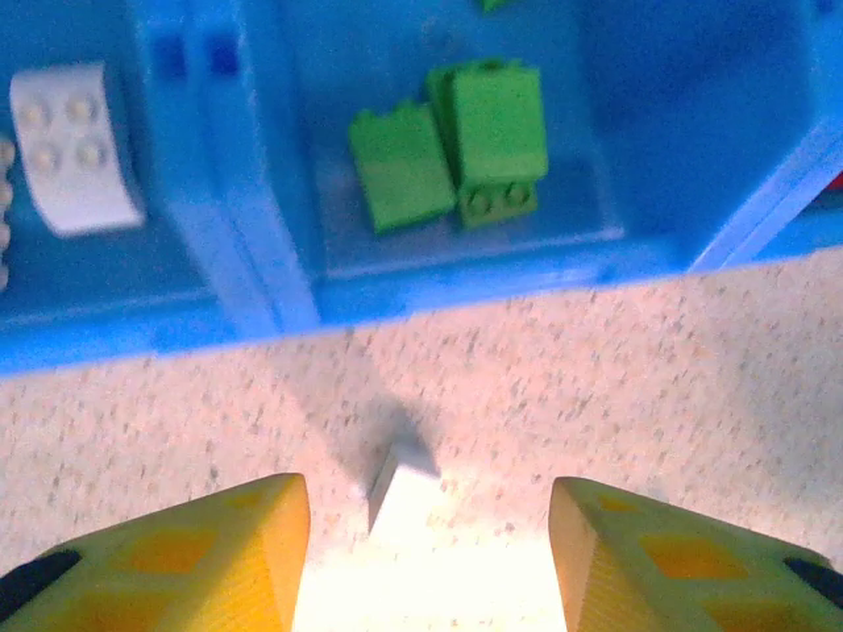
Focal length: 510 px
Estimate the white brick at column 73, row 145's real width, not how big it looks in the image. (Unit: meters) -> 0.033 meters
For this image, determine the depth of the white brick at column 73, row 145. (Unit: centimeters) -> 18.5 centimeters
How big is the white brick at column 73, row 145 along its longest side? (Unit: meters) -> 0.061 meters
